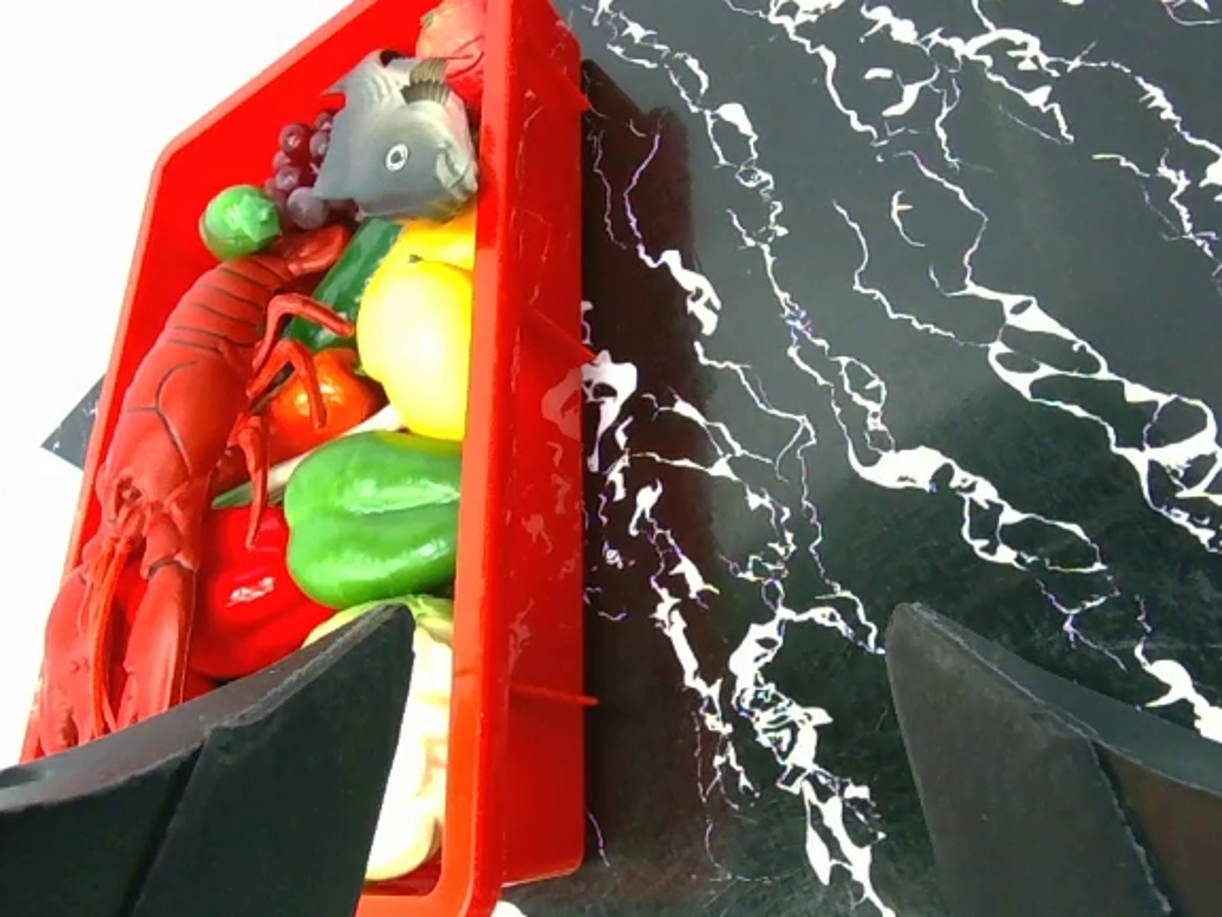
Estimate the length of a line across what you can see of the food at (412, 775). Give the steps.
True size ≈ 9.0 cm
Edges: (401, 875), (433, 598)
Size in the image = sqrt((433 - 401)^2 + (875 - 598)^2) = 279 px
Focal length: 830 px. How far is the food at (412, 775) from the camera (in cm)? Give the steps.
Distance = focal length * true size / size in the image = 830 * 9.0 / 279 = 26.8 cm
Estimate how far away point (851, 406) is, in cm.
29.6
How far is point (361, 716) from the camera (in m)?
0.124
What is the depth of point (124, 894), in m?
0.069
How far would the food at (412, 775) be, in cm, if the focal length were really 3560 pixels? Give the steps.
Distance = focal length * true size / size in the image = 3560 * 9.0 / 279 = 114.8 cm
